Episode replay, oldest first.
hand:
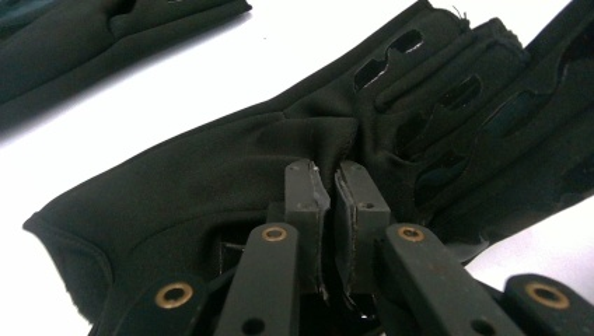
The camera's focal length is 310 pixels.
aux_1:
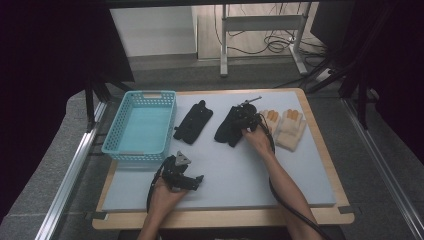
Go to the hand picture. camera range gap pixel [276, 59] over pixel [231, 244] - 5.0 cm
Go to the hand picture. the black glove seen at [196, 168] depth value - 11.5 cm
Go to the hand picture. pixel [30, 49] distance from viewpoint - 13.5 cm
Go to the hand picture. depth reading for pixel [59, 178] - 13.7 cm
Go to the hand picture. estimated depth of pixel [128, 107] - 14.8 cm
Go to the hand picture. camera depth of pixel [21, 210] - 13.3 cm
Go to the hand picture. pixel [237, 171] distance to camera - 11.2 cm
